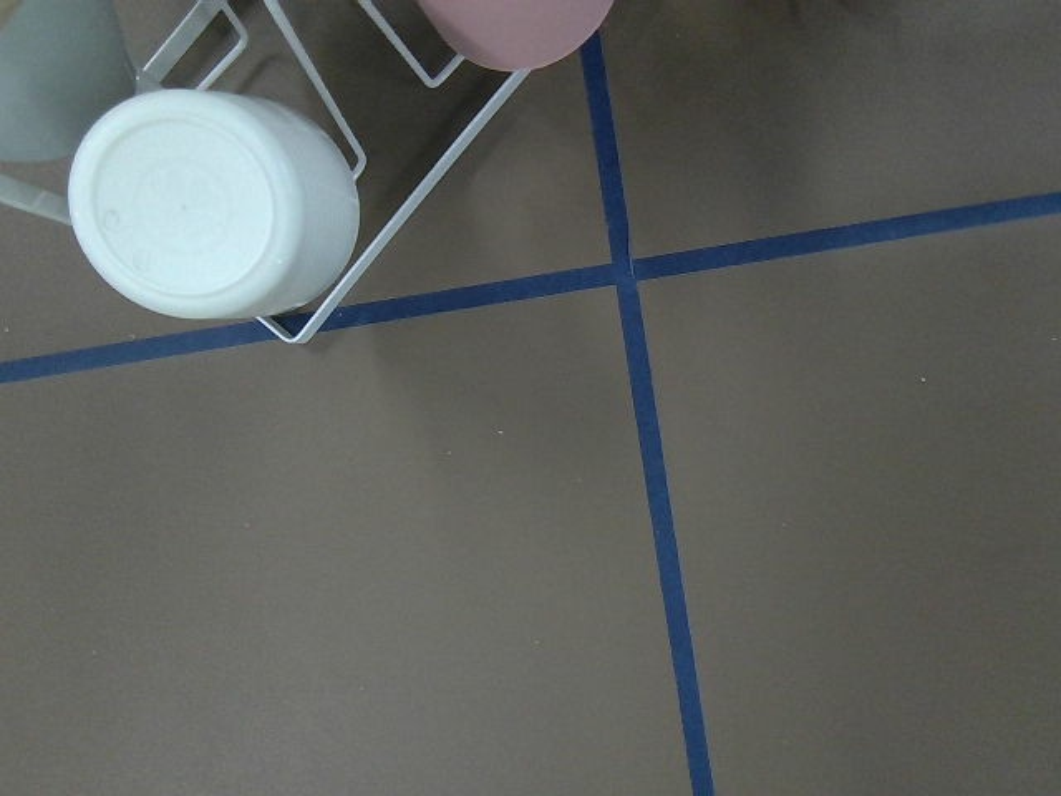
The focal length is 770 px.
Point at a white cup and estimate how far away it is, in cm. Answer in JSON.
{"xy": [216, 208], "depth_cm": 19.3}
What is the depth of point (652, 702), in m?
0.358
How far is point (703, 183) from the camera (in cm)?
34.6
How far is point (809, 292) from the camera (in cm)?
34.7
